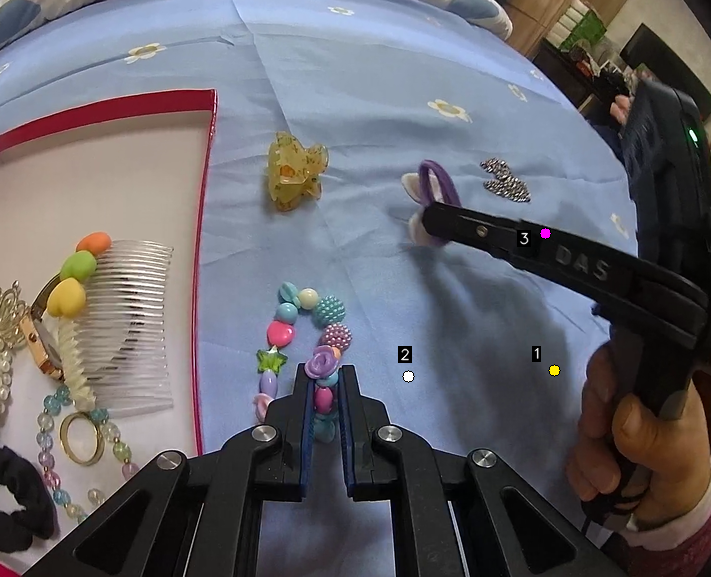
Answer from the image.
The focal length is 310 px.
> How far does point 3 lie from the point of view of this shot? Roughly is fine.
0.09 meters
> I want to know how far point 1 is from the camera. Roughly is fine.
0.18 meters
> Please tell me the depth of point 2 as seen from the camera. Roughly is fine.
0.15 meters
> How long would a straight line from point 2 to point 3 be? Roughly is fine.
0.09 meters
